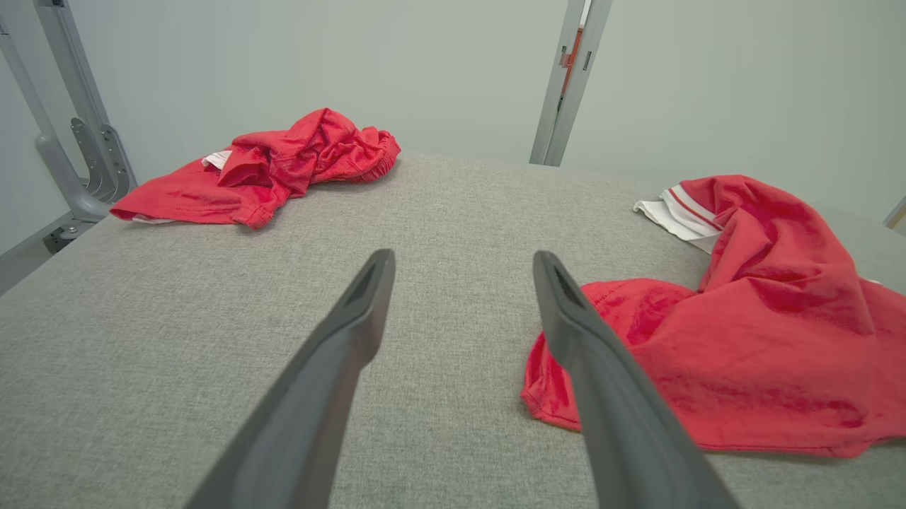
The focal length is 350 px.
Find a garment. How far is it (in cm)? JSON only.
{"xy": [231, 200], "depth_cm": 28.9}
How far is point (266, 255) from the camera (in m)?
0.262
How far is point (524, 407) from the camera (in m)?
0.194
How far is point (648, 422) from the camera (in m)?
0.059
